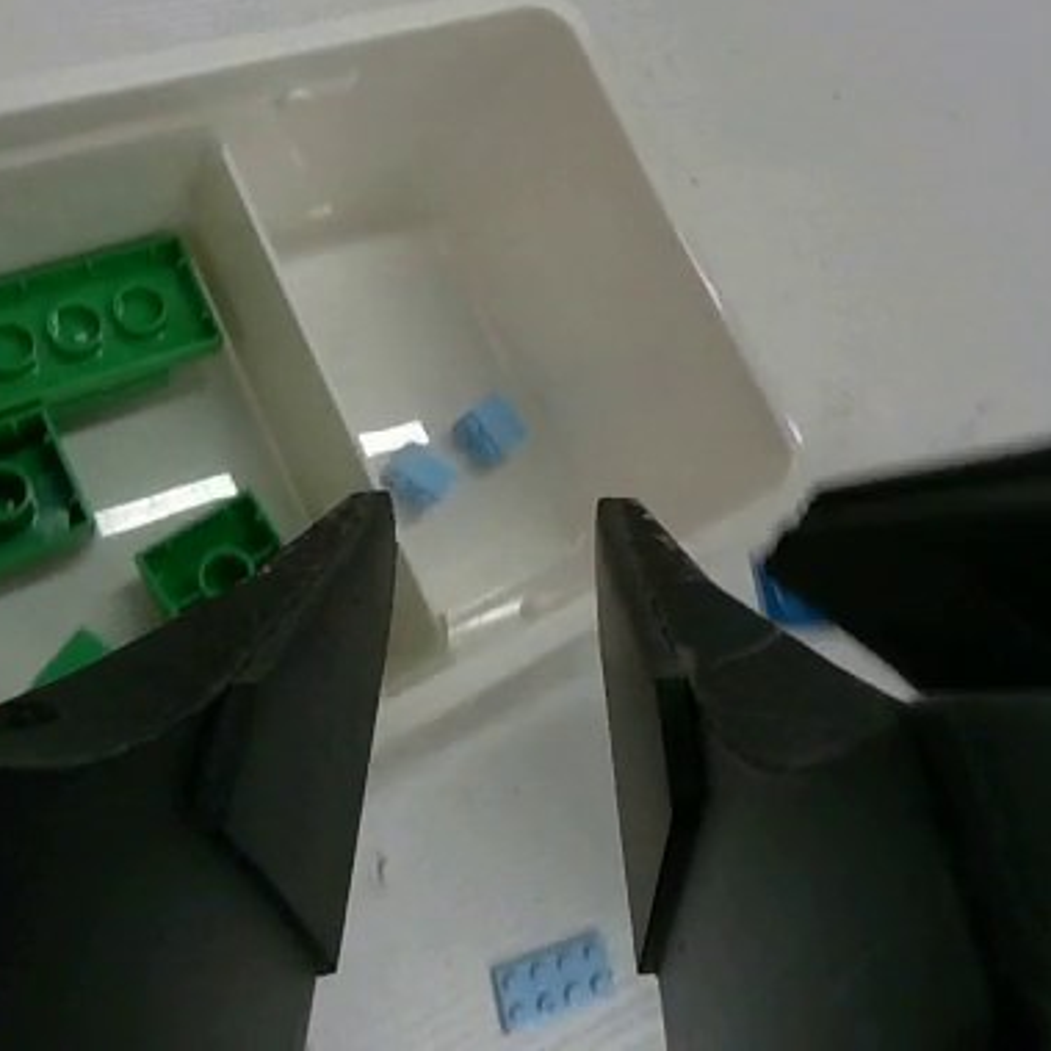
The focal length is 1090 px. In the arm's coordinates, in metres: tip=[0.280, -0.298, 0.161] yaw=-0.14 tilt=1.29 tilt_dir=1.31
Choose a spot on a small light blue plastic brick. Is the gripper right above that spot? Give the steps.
Small light blue plastic brick: at (565, 974)
Going straight down, the gripper lands at: (310, 671)
Offset right in the image ≈ 0.073 m
Offset up in the image ≈ -0.076 m
Image right, in the arm's axes = (cos(yaw), sin(yaw)) = (cos(-0.14), sin(-0.14)) = (0.990, -0.140)
Image up, in the arm's axes = (-sin(yaw), cos(yaw)) = (0.140, 0.990)
Move = offset right * image right + offset up * image up = 0.073 * (0.990, -0.140) + (-0.076) * (0.140, 0.990) = (0.062, -0.085) m
New position = tip + move = (0.280, -0.298) + (0.062, -0.085) = (0.342, -0.383) m
Length of the move = sqrt(0.062^2 + (-0.085)^2) = 0.105 m
Lined up (within 0.02 m)? 0.105 >= 0.02, so no
